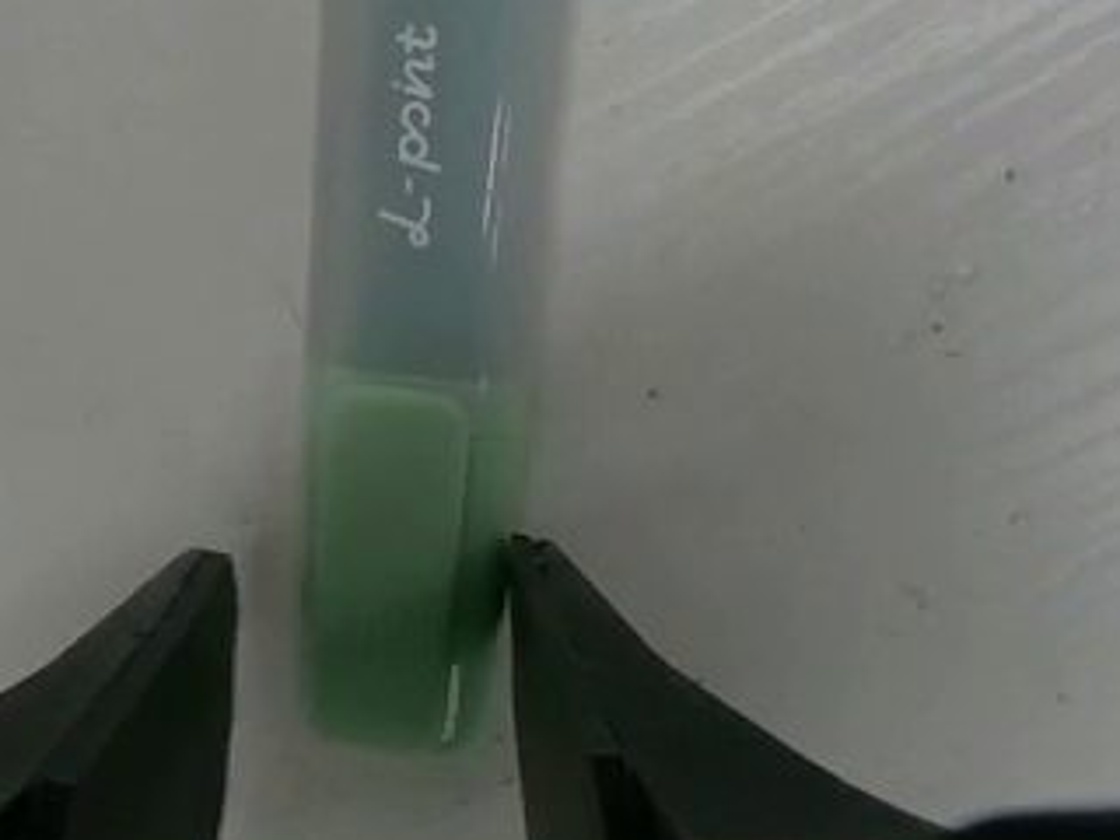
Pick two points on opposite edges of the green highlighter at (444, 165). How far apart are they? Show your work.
Physical span ≈ 2.4 cm
Endpoints: (321, 157), (551, 173)
Span in pixels = √((551 − 321)² + (173 − 157)²) = 231 px
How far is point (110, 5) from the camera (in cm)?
14.7
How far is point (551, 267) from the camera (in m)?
0.147
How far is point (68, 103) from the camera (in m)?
0.151
